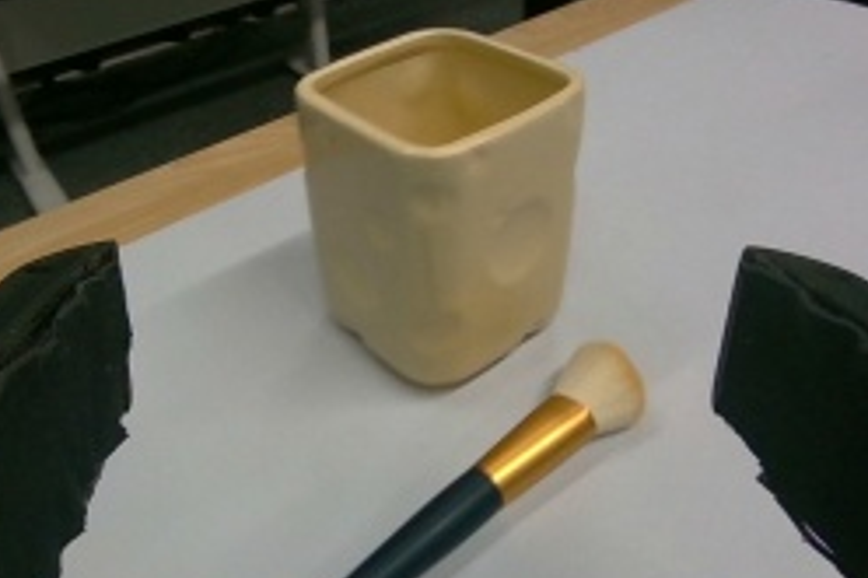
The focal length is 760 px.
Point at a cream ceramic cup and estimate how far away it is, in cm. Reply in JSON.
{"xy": [439, 117], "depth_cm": 32.3}
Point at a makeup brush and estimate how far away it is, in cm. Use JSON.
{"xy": [593, 408], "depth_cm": 26.8}
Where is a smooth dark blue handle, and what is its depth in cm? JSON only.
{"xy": [453, 516], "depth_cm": 24.2}
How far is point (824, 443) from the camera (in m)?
0.081
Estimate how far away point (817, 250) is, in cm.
35.4
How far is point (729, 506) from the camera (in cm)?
25.3
